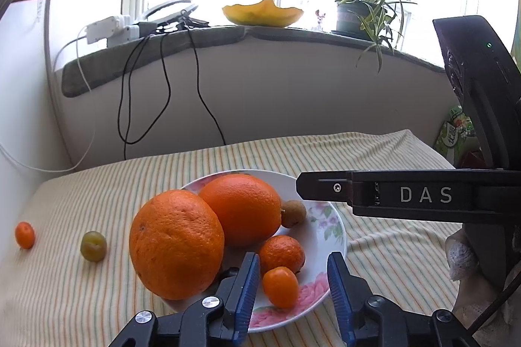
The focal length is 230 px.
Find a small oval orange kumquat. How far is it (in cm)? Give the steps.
Location: (280, 286)
Opposite edges: (264, 294), (298, 283)
Span in pixels = sqrt((298 - 264)^2 + (294 - 283)^2) = 36 px
Actual span ≈ 2.4 cm
Distance from the camera = focal length * actual span / span in pixels = 230 * 2.4 / 36 = 15.3 cm
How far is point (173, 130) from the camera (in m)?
0.421
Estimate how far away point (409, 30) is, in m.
1.112
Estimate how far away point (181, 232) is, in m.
0.115
